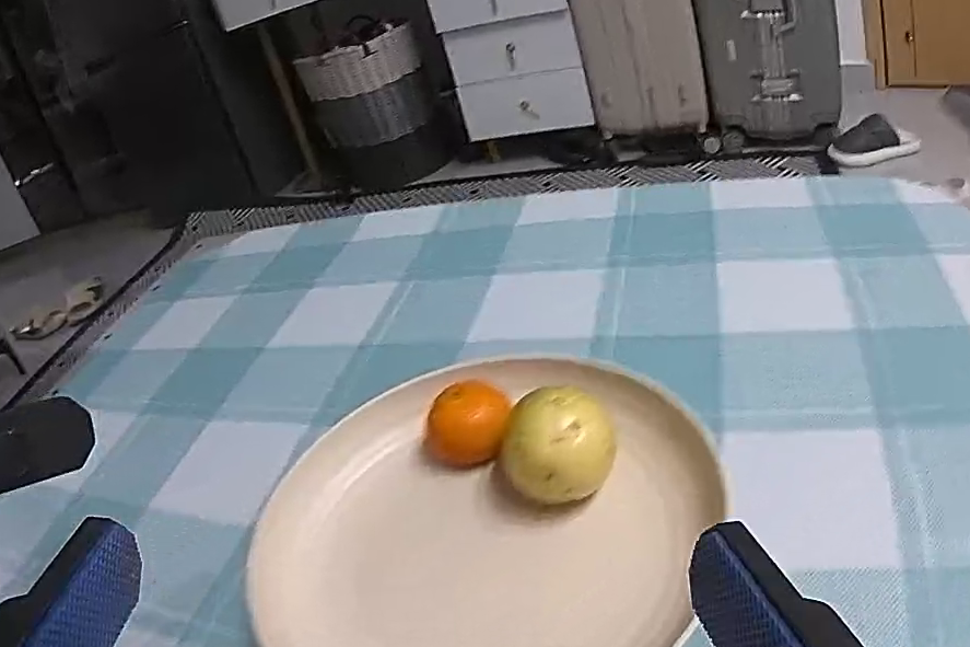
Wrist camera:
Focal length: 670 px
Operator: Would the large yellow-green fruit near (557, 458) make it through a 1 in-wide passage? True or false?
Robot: False
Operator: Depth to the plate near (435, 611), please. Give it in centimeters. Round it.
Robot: About 25 cm
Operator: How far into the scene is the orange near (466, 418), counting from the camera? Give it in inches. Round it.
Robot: About 12 in
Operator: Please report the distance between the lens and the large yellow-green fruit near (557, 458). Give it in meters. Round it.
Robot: About 0.25 m
